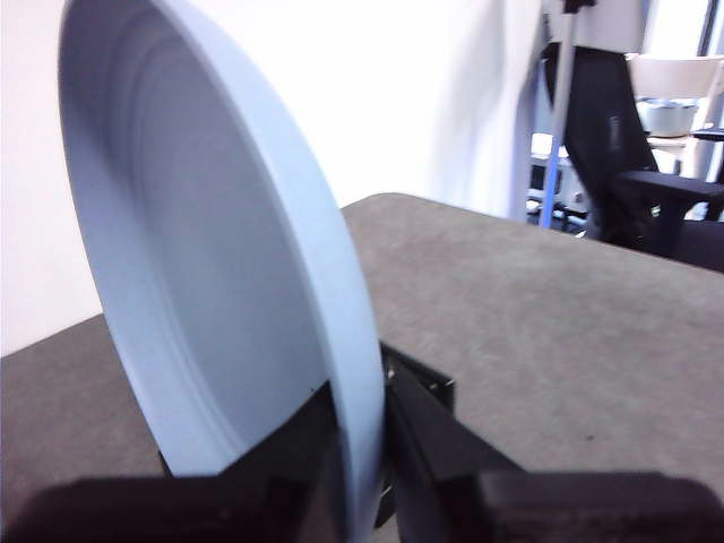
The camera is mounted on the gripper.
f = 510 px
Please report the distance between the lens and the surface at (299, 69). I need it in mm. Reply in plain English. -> In camera coordinates, the surface at (299, 69) has a depth of 726 millimetres.
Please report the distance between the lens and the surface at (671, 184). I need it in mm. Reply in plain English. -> In camera coordinates, the surface at (671, 184) has a depth of 1087 millimetres.
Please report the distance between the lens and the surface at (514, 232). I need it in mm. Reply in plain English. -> In camera coordinates, the surface at (514, 232) has a depth of 785 millimetres.
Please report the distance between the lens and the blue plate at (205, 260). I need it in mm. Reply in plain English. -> In camera coordinates, the blue plate at (205, 260) has a depth of 189 millimetres.
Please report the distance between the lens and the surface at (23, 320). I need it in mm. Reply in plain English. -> In camera coordinates, the surface at (23, 320) has a depth of 561 millimetres.
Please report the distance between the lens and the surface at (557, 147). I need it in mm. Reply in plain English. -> In camera coordinates, the surface at (557, 147) has a depth of 1072 millimetres.
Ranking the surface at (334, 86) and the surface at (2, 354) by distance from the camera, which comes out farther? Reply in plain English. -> Between the surface at (2, 354) and the surface at (334, 86), the one that lies farther from the camera is the surface at (334, 86).
